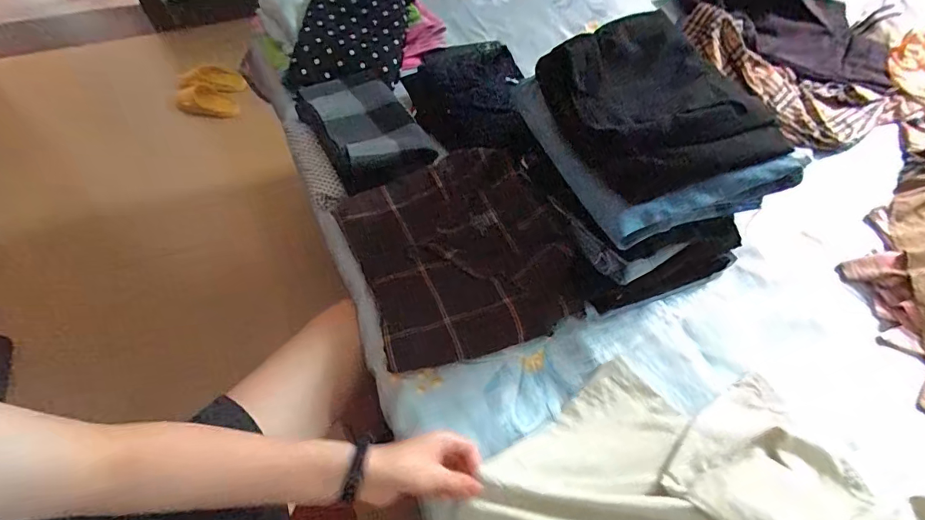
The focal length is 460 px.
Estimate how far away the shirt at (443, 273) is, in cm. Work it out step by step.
Edges: (370, 293), (564, 224)
True span ~ 28.0 cm
Span in the image = sqrt((564 - 370)**2 + (293 - 224)**2) = 206 px
Distance = focal length * true span / span in the image = 460 * 28.0 / 206 = 62.5 cm
